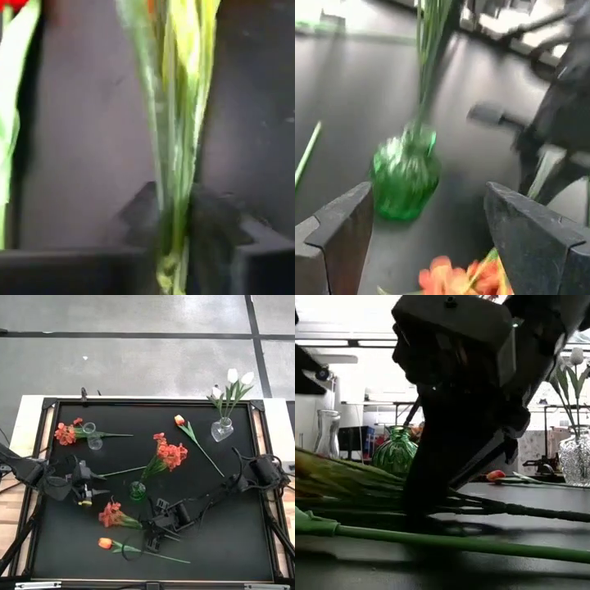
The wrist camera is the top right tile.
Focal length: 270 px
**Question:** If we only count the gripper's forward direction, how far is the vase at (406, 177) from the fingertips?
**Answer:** Roughly 4.0in.

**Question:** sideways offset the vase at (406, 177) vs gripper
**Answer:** It's 0.5in to the left.

